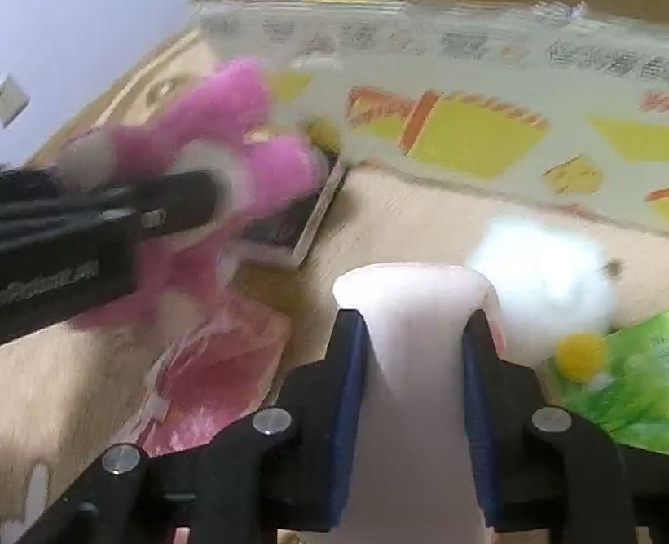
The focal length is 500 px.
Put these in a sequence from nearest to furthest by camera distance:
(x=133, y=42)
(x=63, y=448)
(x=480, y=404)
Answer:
(x=480, y=404) → (x=63, y=448) → (x=133, y=42)

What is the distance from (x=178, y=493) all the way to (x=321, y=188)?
7.52 inches

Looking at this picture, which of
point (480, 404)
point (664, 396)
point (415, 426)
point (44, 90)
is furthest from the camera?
point (44, 90)

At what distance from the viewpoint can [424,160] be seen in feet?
0.756

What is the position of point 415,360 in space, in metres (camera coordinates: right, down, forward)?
(0.018, 0.020, 0.111)

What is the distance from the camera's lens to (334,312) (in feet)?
0.759

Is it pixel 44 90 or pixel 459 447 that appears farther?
pixel 44 90

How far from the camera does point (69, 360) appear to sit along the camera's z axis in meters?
0.266

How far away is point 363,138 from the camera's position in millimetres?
236

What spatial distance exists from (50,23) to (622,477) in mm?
1240

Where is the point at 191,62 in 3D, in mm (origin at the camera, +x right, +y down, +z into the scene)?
(-131, -179, 405)

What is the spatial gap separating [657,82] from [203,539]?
16.5 centimetres

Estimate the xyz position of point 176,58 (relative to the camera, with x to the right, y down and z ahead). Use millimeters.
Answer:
(-153, -190, 420)

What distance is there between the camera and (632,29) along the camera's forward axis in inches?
4.47

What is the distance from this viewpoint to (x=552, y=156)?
18.3 centimetres

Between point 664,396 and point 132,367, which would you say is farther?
point 132,367

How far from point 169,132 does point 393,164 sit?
118 mm

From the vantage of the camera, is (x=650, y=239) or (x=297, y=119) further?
(x=297, y=119)

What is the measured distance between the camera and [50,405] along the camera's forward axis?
0.837 feet

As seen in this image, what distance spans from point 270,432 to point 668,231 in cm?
19.6

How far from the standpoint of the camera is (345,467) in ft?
0.267

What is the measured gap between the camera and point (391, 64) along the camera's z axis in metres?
0.179
